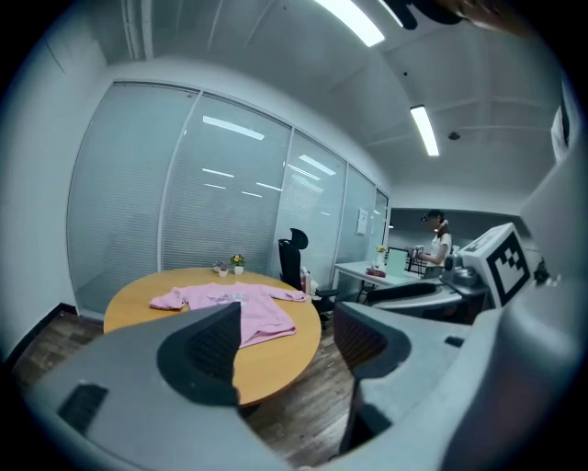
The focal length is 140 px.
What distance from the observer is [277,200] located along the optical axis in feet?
4.876

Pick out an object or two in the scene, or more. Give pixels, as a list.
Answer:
- person (439,244)

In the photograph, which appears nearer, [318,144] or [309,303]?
[309,303]

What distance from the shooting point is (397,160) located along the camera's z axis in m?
3.032

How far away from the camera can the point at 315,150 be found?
1.707 metres

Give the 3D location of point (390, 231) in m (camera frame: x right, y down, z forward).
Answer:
(2.830, -0.111, 3.499)

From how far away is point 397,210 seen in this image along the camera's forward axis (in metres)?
3.346

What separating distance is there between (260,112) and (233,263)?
1.599 metres

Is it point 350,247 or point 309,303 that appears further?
point 350,247

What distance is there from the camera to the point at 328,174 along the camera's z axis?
187.9 cm

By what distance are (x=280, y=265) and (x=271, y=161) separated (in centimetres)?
117.4

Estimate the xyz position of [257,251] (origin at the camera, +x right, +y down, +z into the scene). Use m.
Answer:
(-0.368, 0.174, 1.436)

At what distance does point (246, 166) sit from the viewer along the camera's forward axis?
126.3cm

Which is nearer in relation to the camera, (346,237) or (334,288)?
(334,288)

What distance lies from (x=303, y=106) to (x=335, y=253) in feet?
7.357

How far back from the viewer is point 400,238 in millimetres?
3297

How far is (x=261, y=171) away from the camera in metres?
1.350

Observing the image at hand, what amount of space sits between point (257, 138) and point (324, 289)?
223.5 centimetres
